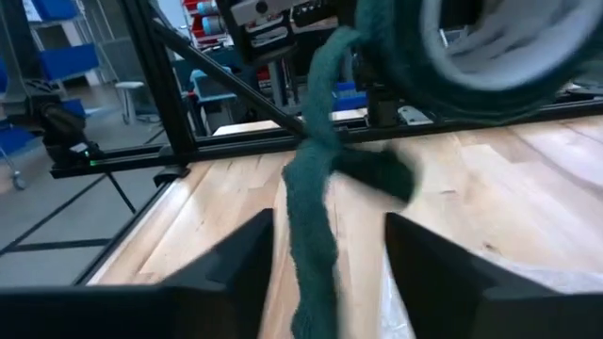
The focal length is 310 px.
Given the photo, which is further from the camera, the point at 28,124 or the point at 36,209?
the point at 36,209

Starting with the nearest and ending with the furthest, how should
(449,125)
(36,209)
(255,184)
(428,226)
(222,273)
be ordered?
(222,273) < (428,226) < (255,184) < (449,125) < (36,209)

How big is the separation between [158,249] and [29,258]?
1996mm

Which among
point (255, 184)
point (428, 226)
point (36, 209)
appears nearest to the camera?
point (428, 226)

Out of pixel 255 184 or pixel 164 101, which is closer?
pixel 255 184

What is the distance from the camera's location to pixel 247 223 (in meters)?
0.092

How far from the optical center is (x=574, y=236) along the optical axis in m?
0.266

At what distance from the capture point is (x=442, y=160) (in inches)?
16.31

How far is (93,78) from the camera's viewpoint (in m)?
3.548

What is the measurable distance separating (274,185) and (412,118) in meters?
0.256

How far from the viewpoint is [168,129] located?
1.678 feet

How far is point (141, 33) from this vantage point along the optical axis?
438 mm

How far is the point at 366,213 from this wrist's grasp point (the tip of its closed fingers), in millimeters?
241

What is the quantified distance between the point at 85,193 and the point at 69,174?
2189mm

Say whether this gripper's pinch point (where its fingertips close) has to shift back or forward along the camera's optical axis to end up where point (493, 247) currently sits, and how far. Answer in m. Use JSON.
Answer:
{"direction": "forward", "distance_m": 0.161}

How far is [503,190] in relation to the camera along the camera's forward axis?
33.7 centimetres

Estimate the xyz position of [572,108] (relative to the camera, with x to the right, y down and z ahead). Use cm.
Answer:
(41.8, -9.7, 46.9)

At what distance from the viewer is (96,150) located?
595 millimetres

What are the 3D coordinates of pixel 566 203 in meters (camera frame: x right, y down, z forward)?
(0.265, 0.033, 0.304)

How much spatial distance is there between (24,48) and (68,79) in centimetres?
367.0

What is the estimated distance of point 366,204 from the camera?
0.354 m

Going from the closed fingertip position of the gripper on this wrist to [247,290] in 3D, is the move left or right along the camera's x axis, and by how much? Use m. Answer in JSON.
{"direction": "left", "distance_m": 0.024}

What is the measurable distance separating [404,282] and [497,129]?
480 millimetres

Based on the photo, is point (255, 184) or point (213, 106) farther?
point (213, 106)

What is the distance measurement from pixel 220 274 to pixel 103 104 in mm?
4284

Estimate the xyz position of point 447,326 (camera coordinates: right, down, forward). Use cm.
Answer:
(3.3, 3.5, 6.9)

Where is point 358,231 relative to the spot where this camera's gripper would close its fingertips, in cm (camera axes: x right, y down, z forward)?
(4.6, 4.4, 20.7)
